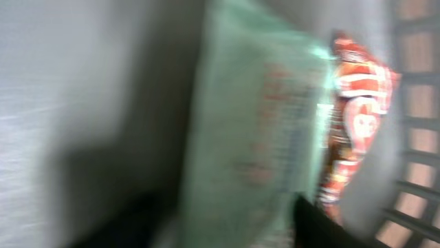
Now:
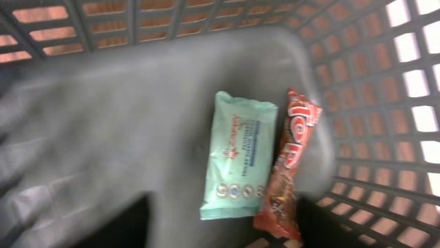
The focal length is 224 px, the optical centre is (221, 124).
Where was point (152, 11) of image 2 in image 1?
out of view
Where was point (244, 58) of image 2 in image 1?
out of view
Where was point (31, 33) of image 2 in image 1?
out of view
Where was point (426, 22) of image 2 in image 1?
out of view
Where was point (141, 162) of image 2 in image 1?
out of view
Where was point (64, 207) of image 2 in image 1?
out of view
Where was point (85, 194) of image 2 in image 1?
out of view
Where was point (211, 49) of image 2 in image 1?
out of view
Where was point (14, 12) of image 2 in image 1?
out of view
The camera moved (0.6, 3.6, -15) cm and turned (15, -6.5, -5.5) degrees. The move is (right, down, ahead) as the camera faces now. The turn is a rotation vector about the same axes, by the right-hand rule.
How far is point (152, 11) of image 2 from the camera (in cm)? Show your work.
Match in image 1: out of view, so can't triangulate
Depth: about 17.3 cm
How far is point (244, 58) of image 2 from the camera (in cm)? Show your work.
Match in image 1: out of view, so can't triangulate
Depth: about 26.5 cm
